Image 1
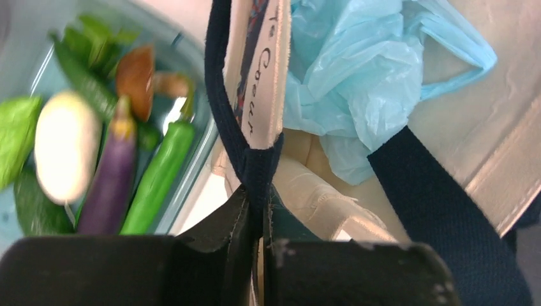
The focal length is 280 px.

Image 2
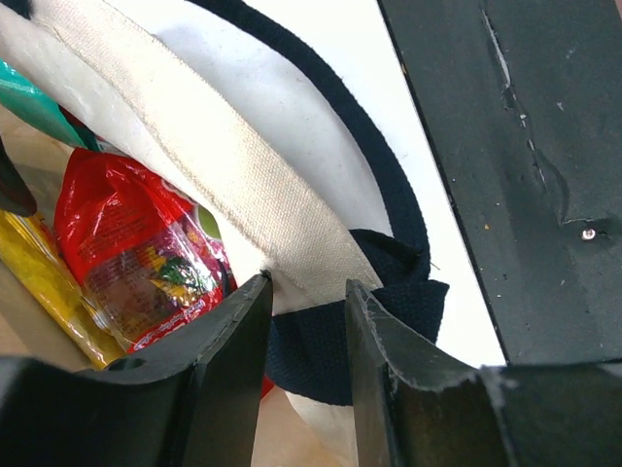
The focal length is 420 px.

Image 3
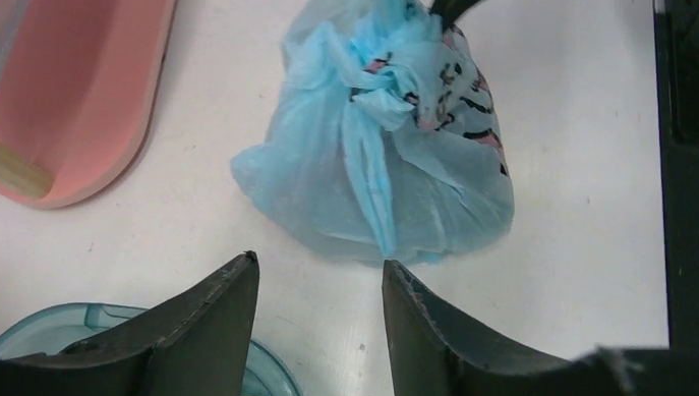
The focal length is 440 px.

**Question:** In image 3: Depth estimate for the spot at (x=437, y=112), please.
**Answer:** The depth is 0.262 meters.

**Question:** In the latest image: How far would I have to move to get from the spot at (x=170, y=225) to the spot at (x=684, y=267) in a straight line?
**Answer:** Close to 0.434 meters.

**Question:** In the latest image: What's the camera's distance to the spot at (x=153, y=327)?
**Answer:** Looks like 0.083 meters.

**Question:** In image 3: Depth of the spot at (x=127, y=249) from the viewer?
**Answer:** About 0.403 meters from the camera.

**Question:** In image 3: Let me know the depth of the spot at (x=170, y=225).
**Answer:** 0.408 meters.

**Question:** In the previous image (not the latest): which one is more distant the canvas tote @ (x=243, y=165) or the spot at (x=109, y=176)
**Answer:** The spot at (x=109, y=176) is farther.

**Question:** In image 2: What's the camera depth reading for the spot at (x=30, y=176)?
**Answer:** I'd say 0.325 meters.

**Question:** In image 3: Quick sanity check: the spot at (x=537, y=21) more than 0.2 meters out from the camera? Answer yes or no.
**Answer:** yes

